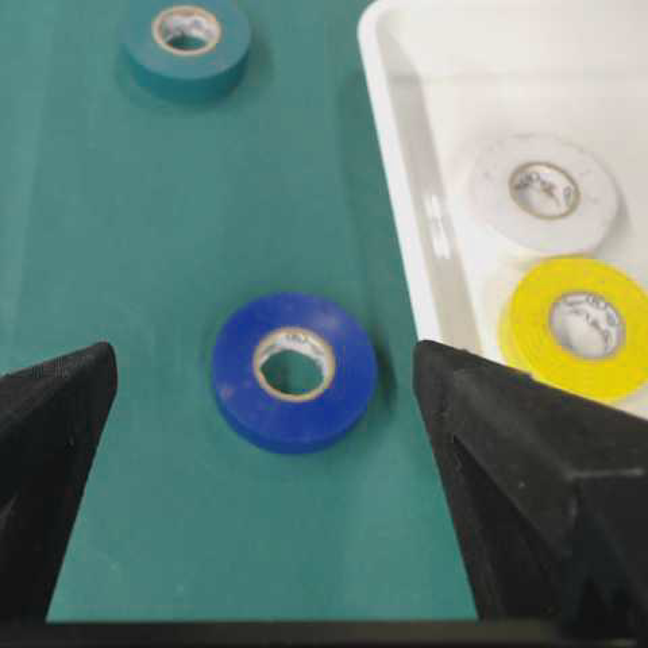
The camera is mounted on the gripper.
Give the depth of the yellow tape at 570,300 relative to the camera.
The yellow tape at 570,300 sits about 41.7 cm away.
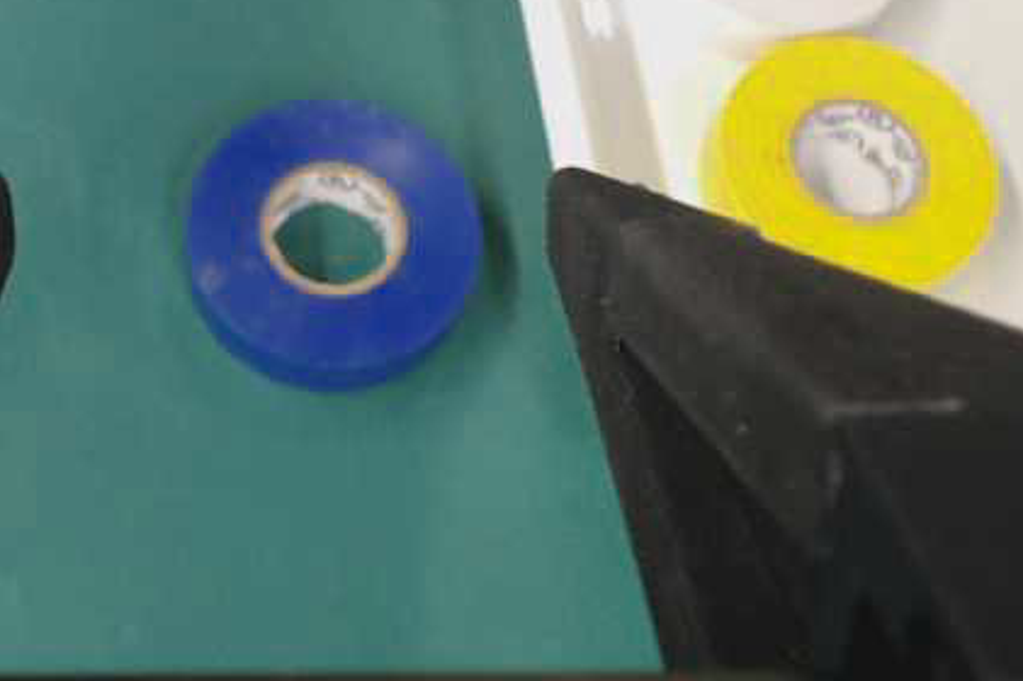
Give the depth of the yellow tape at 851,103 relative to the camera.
The yellow tape at 851,103 sits about 41.8 cm away.
